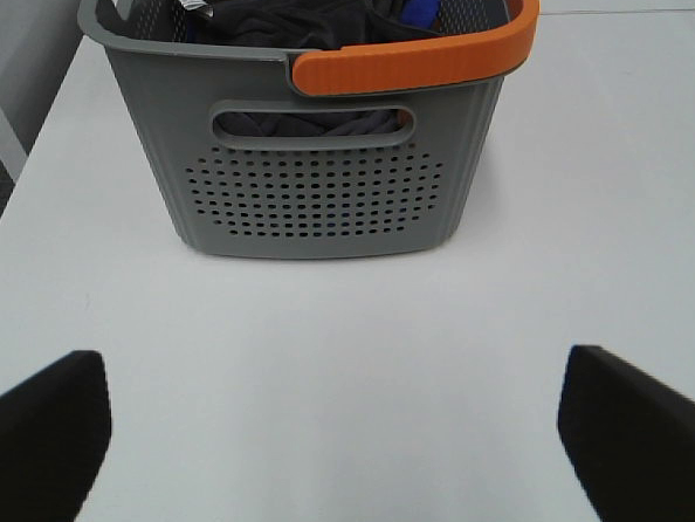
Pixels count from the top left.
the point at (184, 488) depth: 13.8 inches.
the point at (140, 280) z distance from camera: 17.5 inches.
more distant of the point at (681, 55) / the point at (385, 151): The point at (681, 55).
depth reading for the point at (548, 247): 18.4 inches.
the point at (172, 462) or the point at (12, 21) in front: The point at (172, 462).
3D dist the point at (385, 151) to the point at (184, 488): 9.3 inches.
